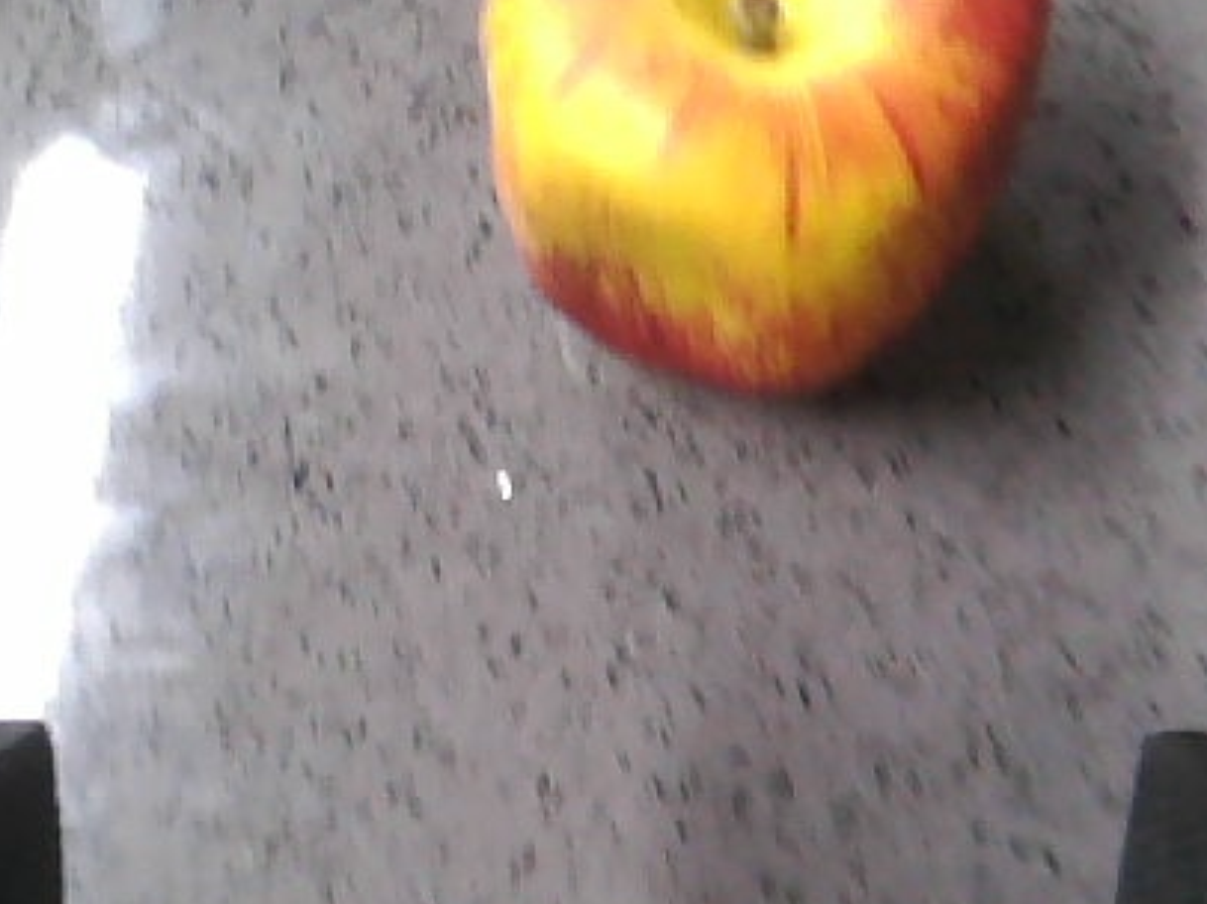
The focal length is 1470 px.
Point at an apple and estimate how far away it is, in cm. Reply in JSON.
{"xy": [774, 81], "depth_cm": 15.6}
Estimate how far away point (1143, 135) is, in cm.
22.6
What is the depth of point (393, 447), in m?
0.223
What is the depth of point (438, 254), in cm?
23.1
